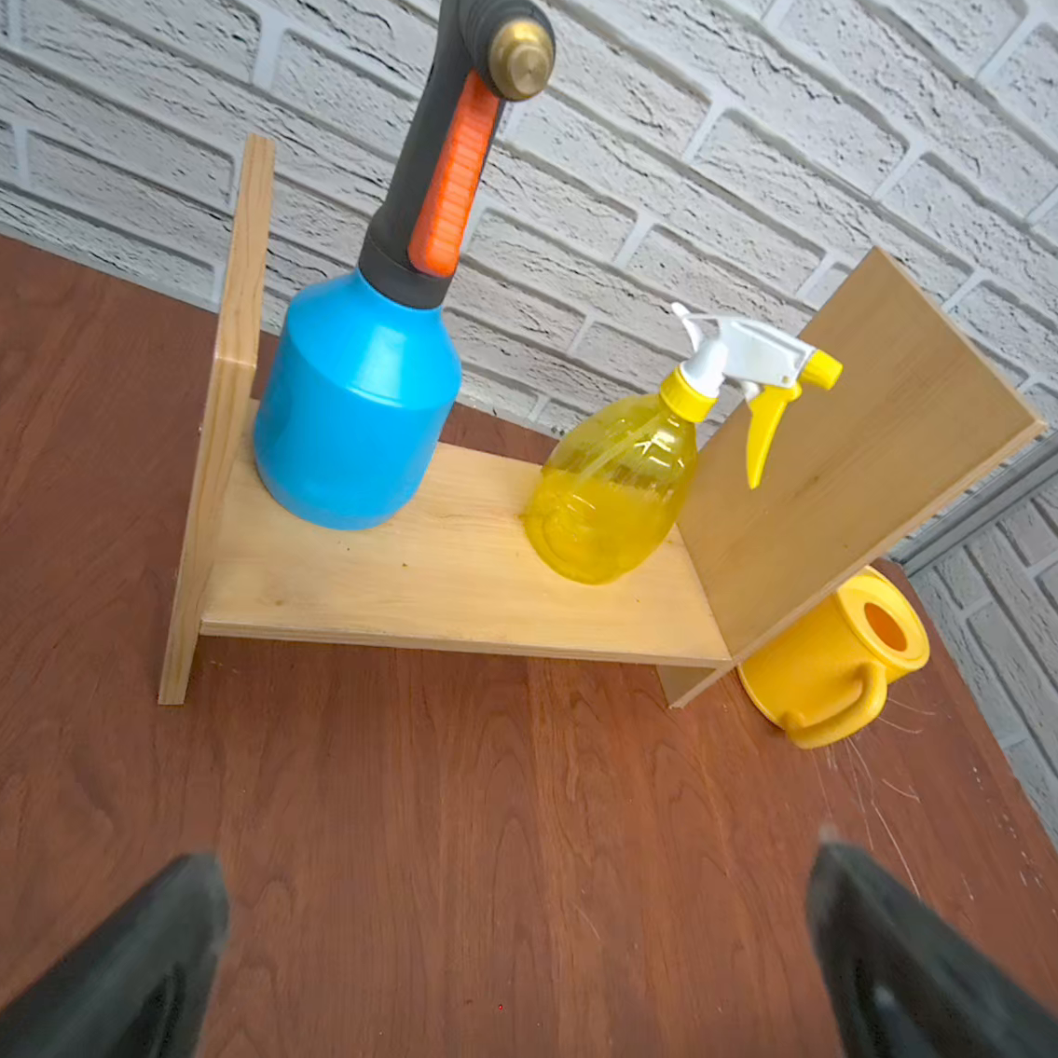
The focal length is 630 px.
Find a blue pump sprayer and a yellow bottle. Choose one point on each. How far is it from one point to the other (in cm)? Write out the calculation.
Blue pump sprayer: at (364, 384), depth ≈ 28.6 cm
Yellow bottle: at (613, 485), depth ≈ 37.2 cm
Difference across the image ≈ 13.2 cm
Depth difference = 37.2 − 28.6 = 8.6 cm
Distance = √(difference across the image² + depth difference²) = √(13.2² + 8.6²) = 15.8 cm
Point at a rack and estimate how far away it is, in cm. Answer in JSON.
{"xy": [881, 449], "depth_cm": 37.0}
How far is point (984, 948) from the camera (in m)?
0.493
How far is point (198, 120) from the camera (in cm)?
46.2
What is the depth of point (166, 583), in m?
0.373
